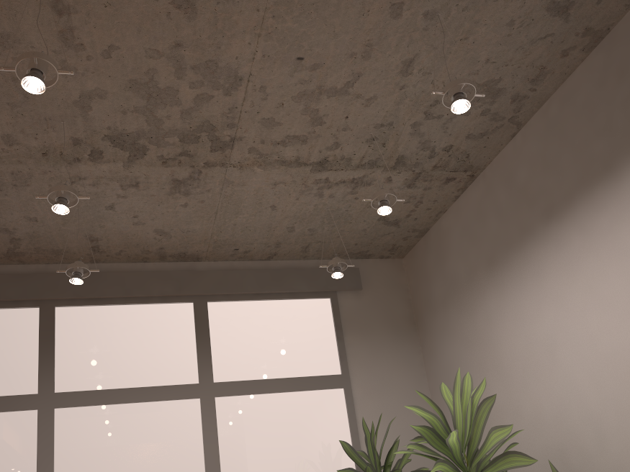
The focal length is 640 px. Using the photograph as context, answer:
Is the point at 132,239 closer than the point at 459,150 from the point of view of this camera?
No

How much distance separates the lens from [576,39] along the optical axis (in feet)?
9.87

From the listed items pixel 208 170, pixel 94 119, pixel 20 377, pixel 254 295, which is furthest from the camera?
pixel 254 295

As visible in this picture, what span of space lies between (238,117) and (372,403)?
232cm

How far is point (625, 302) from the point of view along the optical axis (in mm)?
2840

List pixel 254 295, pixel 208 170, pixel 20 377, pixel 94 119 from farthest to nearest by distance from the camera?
pixel 254 295 → pixel 20 377 → pixel 208 170 → pixel 94 119

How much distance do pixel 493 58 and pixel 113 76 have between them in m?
1.71

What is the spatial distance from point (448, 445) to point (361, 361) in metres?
1.88

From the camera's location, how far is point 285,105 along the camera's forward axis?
3128mm

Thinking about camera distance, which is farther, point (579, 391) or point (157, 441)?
point (157, 441)

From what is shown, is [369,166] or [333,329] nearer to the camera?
[369,166]

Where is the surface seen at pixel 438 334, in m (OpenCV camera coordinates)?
(0.87, 0.70, 4.49)

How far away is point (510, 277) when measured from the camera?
367cm

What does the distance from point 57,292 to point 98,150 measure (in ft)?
4.57

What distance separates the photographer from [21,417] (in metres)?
3.81

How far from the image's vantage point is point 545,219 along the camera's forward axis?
133 inches

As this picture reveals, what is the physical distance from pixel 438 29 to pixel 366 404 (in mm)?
2622

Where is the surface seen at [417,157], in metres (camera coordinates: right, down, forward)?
(0.59, -0.44, 3.73)

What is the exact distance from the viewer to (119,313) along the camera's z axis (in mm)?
4272

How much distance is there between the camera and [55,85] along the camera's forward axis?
278 cm

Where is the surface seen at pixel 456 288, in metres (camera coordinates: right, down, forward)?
(0.94, 0.36, 4.26)

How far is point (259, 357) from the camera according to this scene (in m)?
4.39

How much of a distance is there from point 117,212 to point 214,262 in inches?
39.0
